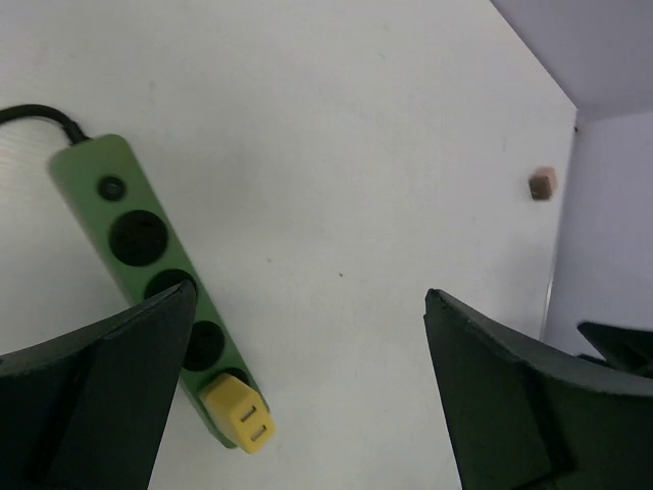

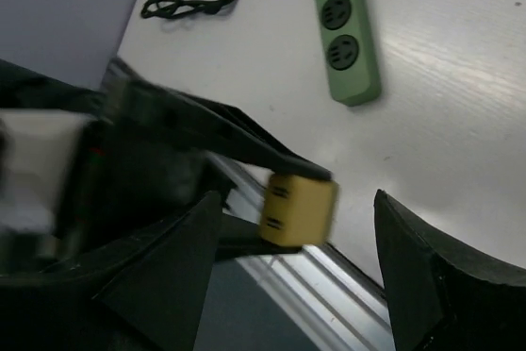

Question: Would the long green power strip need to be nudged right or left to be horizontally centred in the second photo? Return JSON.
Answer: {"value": "left"}

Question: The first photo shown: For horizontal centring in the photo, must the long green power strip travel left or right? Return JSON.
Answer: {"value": "right"}

